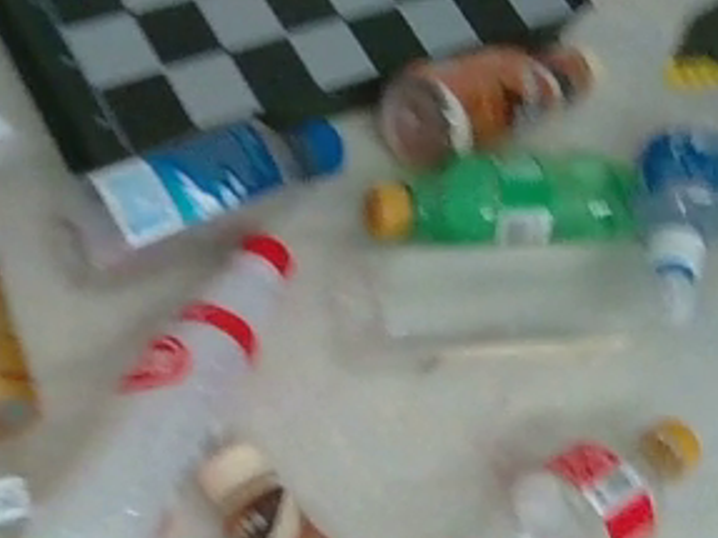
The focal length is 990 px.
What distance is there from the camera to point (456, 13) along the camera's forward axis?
619 mm

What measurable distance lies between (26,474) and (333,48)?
0.293 metres

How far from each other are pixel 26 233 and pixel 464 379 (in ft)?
0.811

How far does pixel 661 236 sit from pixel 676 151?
0.054 m

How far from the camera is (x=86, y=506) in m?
0.384

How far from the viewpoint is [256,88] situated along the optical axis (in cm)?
53.9

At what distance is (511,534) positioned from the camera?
456 millimetres

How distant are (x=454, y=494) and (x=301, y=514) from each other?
104 millimetres

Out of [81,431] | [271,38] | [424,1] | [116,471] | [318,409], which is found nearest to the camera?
[116,471]

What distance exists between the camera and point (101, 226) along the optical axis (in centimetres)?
45.7

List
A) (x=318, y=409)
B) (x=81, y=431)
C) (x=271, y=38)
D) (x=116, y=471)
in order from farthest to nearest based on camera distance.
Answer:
(x=271, y=38)
(x=318, y=409)
(x=81, y=431)
(x=116, y=471)

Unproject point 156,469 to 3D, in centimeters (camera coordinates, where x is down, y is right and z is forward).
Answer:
(8.5, -8.6, 40.7)

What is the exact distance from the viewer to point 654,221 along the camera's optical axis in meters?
0.599

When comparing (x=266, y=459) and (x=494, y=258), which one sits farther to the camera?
(x=494, y=258)

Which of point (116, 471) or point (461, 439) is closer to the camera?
point (116, 471)

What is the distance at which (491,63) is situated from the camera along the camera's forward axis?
58.4 cm

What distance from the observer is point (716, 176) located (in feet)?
1.969

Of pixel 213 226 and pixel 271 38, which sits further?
pixel 271 38

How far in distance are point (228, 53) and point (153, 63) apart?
0.144 feet

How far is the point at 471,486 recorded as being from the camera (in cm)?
51.9

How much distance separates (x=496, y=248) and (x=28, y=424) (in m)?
0.259

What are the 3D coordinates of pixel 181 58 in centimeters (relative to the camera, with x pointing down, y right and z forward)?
(-11.3, -9.6, 53.1)

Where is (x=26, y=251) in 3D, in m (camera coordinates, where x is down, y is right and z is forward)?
(-0.009, -0.169, 0.487)
